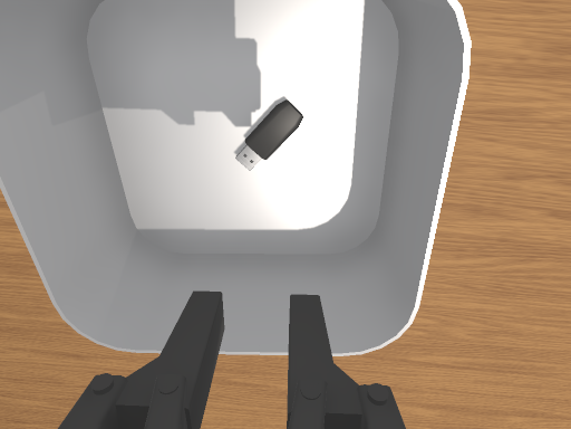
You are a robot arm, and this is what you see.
Q1. What depth does the camera see the bin near x=173, y=187 at? (Unit: millimetres)
A1. 237 mm

Q2. Figure out whether pixel x=439, y=428 or the plug near x=270, y=134 is nearer the camera.
A2. The plug near x=270, y=134

Q3. How much greater is the camera distance to pixel x=416, y=391 than to pixel x=42, y=194? (Unit: millimetres)
A3. 171 mm

Q4. Where along the depth axis is pixel x=30, y=6, counting from the camera? (Unit: millimetres)
A4. 141 mm

